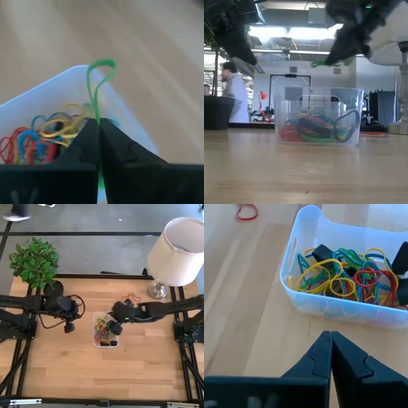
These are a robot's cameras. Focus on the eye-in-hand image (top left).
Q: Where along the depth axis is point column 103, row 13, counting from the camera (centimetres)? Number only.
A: 37.3
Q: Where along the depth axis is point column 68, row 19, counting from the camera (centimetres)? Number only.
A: 36.4
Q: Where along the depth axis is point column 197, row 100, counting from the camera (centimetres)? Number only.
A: 30.1
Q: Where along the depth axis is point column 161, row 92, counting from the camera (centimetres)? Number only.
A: 30.4
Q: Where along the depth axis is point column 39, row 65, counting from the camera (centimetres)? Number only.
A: 31.5
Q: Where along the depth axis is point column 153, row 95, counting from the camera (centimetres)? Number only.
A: 30.1
